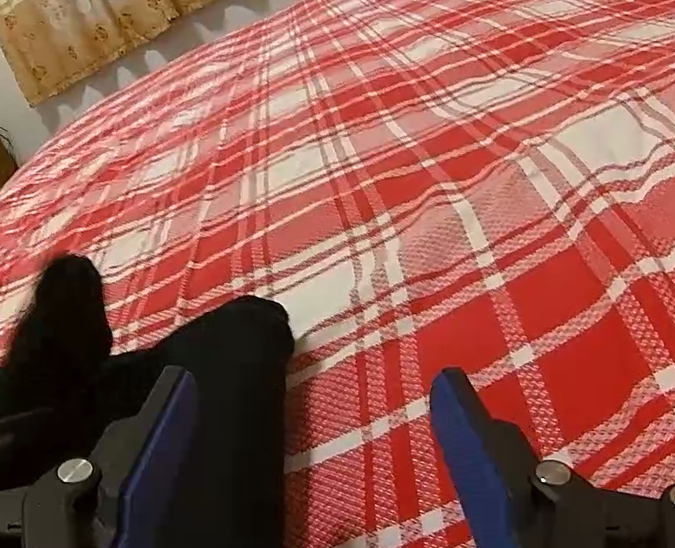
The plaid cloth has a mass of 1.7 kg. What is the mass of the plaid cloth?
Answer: 1.7 kg
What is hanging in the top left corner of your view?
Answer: It looks like a yellowish curtain with a small pattern on it.
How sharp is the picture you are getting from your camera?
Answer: The image is somewhat soft, but the main shapes and patterns are still clear.
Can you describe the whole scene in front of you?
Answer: A broad surface covered in red and white plaid cloth fills most of the view, with a dark, soft-looking item lying on it at the lower left. My two gripper fingers with blue pads reach in from the bottom, and a patterned yellowish fabric hangs by a pale wall at the top left.
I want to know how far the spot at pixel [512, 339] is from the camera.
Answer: 15.6 centimeters.
